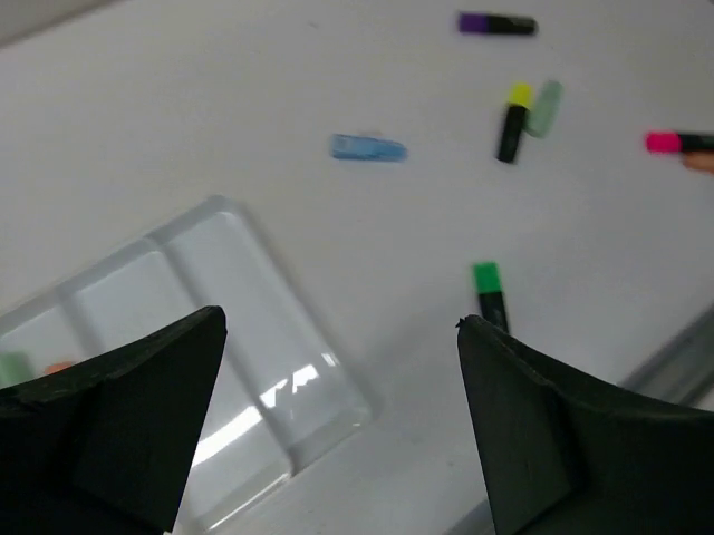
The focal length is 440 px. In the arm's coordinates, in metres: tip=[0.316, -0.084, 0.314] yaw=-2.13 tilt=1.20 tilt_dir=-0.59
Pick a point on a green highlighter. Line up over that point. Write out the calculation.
Green highlighter: at (489, 292)
Spot straight below the gripper: (324, 382)
Gap right in the picture ≈ 0.169 m
Gap up in the picture ≈ 0.093 m
Picture right, in the arm's axes = (cos(yaw), sin(yaw)) = (cos(-2.13), sin(-2.13)) = (-0.531, -0.848)
Picture up, in the arm's axes = (-sin(yaw), cos(yaw)) = (0.848, -0.531)
Move = gap right × picture right + gap up × picture up = 0.169 × (-0.531, -0.848) + 0.093 × (0.848, -0.531) = (-0.011, -0.193) m
Target = tip + move = (0.316, -0.084) + (-0.011, -0.193) = (0.305, -0.277) m
Distance to move = √((-0.011)² + (-0.193)²) = 0.193 m
Lined up already (within 0.02 m)? 0.193 ≥ 0.02, so no
